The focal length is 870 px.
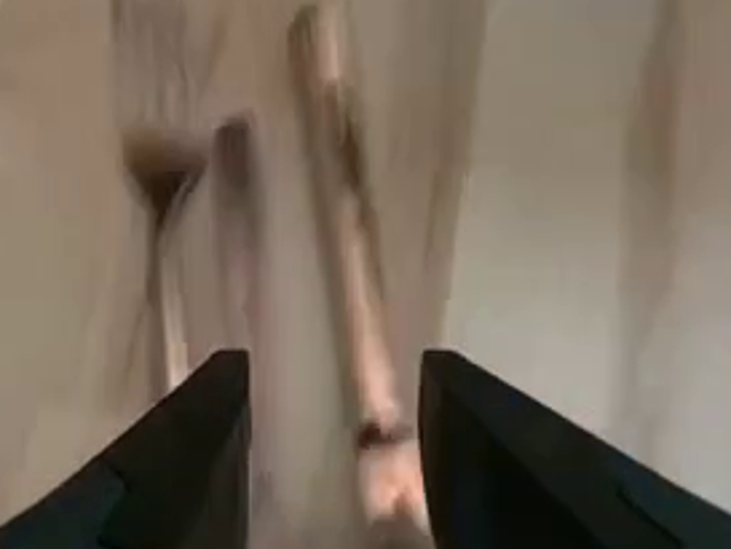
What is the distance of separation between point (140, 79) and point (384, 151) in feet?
0.23

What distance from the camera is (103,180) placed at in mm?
221

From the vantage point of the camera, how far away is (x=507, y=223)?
21.2 centimetres

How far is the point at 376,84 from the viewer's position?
0.23 meters

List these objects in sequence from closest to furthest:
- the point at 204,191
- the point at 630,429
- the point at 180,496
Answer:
1. the point at 180,496
2. the point at 630,429
3. the point at 204,191

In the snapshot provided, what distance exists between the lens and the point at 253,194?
21.8 centimetres

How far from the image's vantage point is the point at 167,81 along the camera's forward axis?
229 mm

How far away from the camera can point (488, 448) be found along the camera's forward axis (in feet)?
0.27

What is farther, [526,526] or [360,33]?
[360,33]

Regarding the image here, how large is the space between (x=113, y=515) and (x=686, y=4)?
20.9 cm

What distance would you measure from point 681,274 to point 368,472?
0.273ft

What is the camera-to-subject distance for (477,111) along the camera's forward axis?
0.725 ft

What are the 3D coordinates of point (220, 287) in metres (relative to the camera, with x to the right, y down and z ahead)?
(-0.036, 0.003, 0.211)

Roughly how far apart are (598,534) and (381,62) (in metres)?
0.18

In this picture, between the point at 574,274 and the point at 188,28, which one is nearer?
the point at 574,274

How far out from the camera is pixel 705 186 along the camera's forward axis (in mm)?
211

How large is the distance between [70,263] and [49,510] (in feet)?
0.53

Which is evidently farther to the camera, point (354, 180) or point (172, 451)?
point (354, 180)

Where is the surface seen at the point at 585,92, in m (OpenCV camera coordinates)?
(0.053, -0.045, 0.221)

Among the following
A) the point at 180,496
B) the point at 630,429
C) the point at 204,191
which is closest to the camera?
the point at 180,496

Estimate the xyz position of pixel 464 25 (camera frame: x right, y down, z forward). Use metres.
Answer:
(0.025, -0.065, 0.229)

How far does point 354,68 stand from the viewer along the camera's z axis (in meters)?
0.23

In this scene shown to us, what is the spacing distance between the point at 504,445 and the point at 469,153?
0.14 meters
